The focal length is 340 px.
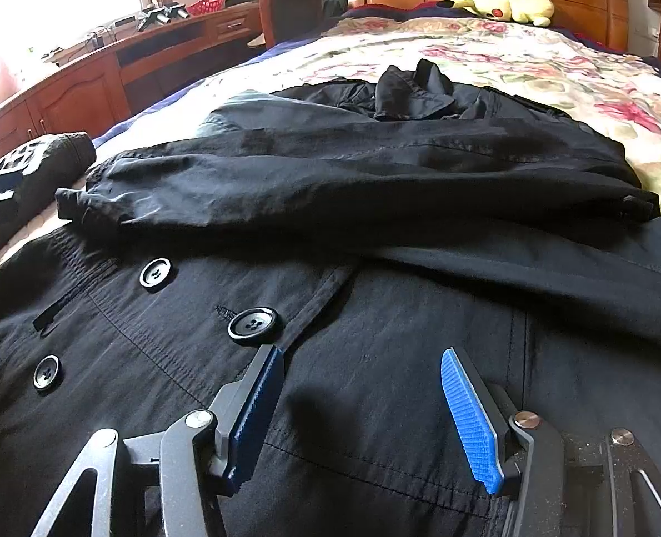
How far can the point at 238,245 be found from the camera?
0.21 meters

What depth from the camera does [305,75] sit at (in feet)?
2.22

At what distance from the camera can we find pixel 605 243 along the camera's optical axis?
0.491ft

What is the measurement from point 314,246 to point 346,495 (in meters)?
0.13

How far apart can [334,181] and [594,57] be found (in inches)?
53.03

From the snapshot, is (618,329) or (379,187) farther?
(379,187)

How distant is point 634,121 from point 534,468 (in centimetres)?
63.5

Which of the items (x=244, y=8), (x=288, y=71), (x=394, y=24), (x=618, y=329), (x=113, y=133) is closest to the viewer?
(x=618, y=329)

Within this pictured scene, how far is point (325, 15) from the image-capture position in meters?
1.32

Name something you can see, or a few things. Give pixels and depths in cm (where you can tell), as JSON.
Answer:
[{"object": "bed", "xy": [643, 110]}, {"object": "black coat", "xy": [365, 332], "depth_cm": 14.8}]

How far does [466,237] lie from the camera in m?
0.17

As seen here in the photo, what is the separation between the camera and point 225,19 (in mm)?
1304

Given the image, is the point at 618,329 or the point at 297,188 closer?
the point at 618,329

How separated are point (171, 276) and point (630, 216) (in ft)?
0.96

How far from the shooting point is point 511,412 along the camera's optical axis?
0.246 feet

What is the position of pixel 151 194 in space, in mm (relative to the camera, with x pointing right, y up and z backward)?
(-139, 56, -234)

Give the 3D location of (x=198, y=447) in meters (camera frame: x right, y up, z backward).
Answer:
(-0.032, -0.041, -0.068)

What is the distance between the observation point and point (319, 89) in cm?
45.6
